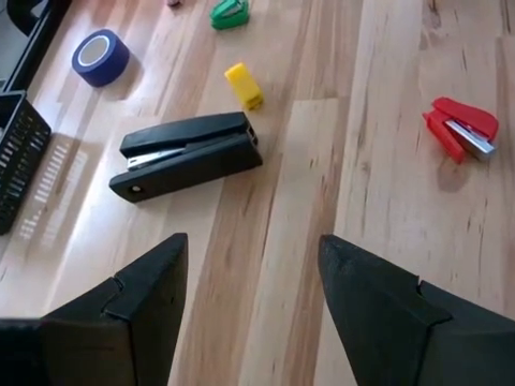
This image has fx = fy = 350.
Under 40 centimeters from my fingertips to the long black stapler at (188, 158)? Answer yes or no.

Yes

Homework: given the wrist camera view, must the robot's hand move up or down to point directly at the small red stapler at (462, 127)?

Up.

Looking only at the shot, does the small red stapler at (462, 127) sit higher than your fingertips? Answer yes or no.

Yes.

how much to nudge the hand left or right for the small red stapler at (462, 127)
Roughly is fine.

My estimate is 14 centimeters to the right.

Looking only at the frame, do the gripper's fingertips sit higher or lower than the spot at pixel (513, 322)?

In the frame, the gripper's fingertips appear higher than the spot at pixel (513, 322).

